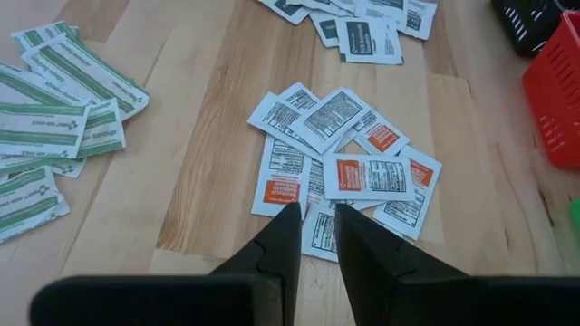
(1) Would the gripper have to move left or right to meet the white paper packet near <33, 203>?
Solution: Left
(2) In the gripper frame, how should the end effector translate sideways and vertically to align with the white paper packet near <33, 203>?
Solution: Left by 6.2 in, down by 1.0 in
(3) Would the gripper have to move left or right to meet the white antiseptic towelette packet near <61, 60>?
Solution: Left
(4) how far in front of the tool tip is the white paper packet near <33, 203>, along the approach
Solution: Approximately 2.1 in
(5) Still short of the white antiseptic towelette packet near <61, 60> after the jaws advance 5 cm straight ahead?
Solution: Yes
